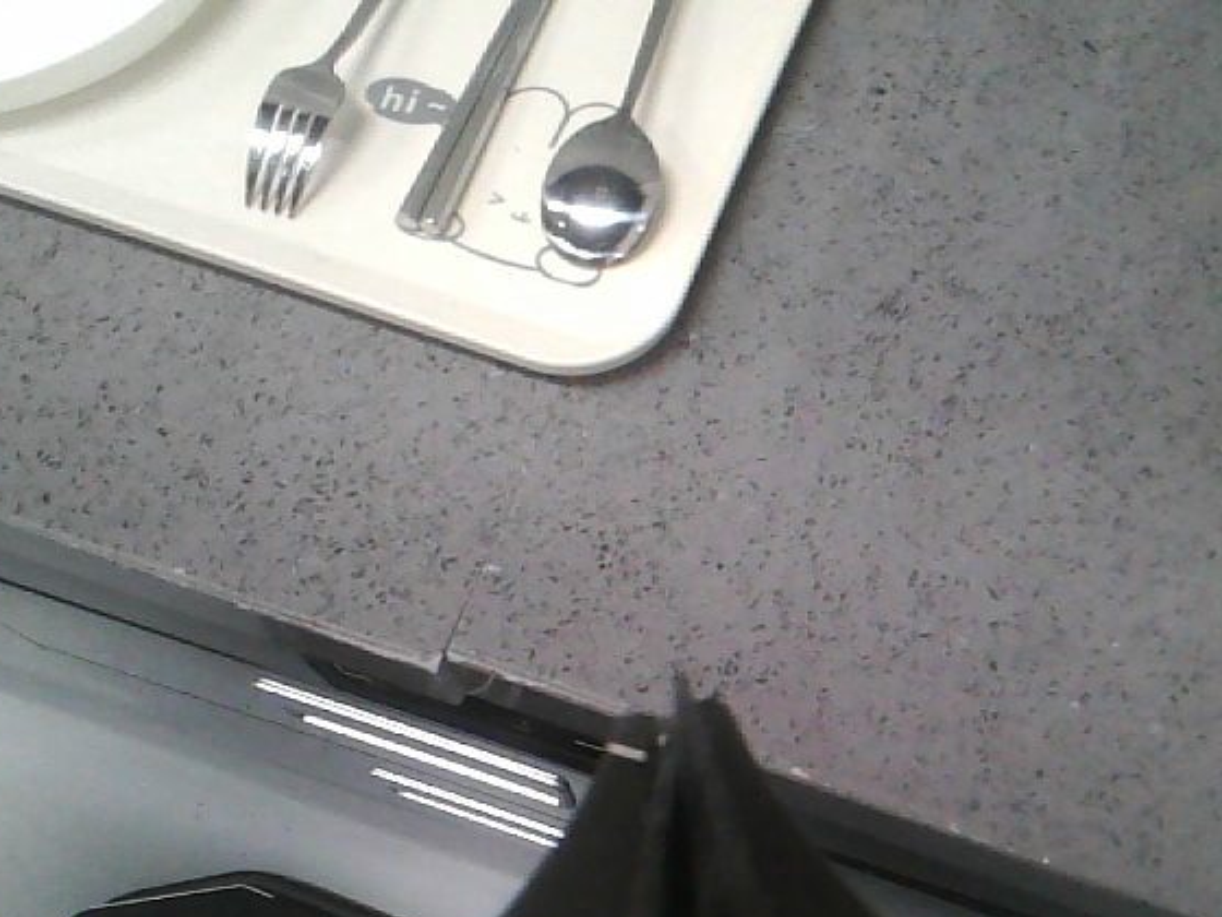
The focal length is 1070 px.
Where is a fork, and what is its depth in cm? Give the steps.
Pixel: (304, 97)
Endpoints: (270, 85), (334, 111)
Apparent size = √((334 - 270)² + (111 - 85)²) = 69 px
Physical size ≈ 2.1 cm
Depth = focal length × physical size / apparent size = 1070 × 2.1 / 69 = 32.6 cm
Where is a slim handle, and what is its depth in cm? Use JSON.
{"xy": [328, 60], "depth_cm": 35.6}
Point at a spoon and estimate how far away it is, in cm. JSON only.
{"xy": [605, 186], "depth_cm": 33.2}
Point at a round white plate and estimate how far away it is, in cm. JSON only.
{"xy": [33, 49], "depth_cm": 36.0}
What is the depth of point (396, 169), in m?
0.35
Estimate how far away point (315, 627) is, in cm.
28.4
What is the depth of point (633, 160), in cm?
33.4
